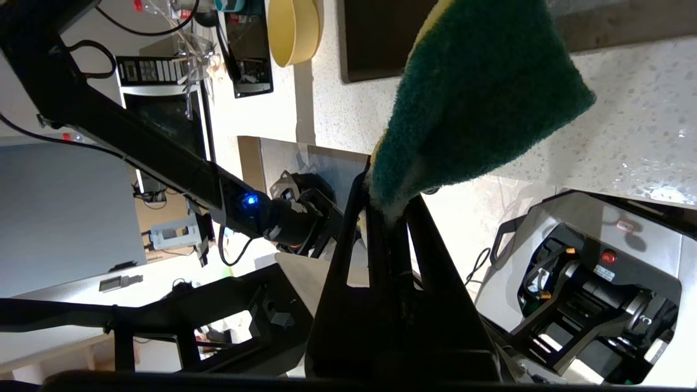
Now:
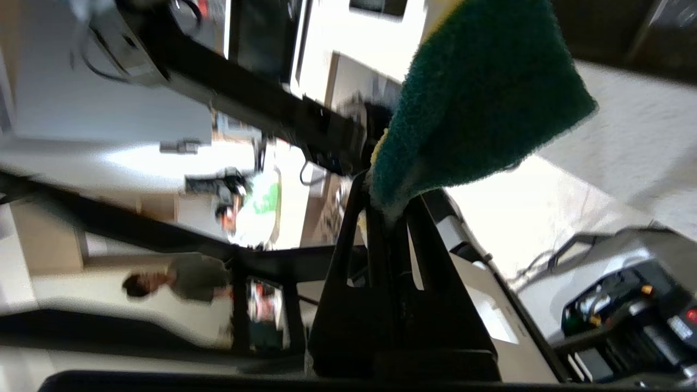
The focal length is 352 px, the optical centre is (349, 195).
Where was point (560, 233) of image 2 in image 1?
[494, 232]
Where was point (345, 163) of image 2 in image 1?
[252, 224]
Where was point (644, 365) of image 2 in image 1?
[595, 319]
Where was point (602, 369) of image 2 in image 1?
[564, 336]
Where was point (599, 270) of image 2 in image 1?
[528, 250]
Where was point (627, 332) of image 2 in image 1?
[572, 296]
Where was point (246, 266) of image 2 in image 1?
[131, 324]
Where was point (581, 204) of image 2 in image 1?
[500, 201]
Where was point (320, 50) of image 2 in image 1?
[224, 137]
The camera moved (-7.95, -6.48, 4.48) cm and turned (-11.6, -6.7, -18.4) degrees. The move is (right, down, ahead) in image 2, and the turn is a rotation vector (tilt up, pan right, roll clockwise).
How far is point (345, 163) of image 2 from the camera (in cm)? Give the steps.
In image 1: (252, 224)
Lens distortion: small
Without the rotation = (252, 224) rotated by (11.6, 6.7, 18.4) degrees = (301, 128)
Shift in x = 301 - 345 = -44 px
Pixels from centre = 301 - 349 = -48 px
Depth = (focal length · move right - pixels from centre · move ahead) / shift = (352 · (-7.95) - (-48) · 4.48) / (-44) = (-2798.4 - (-215.04)) / (-44) = -2583.36 / (-44) = 58.7 cm
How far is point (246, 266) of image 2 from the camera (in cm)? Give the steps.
In image 1: (131, 324)
Lens distortion: small
Without the rotation = (131, 324) rotated by (11.6, 6.7, 18.4) degrees = (174, 182)
Shift in y = 182 - 266 = -84 px
Pixels from centre = 182 - 195 = -13 px
Depth = (focal length · move down - pixels from centre · move ahead) / shift = (352 · (-6.48) - (-13) · 4.48) / (-84) = (-2280.96 - (-58.24)) / (-84) = -2222.72 / (-84) = 26.5 cm
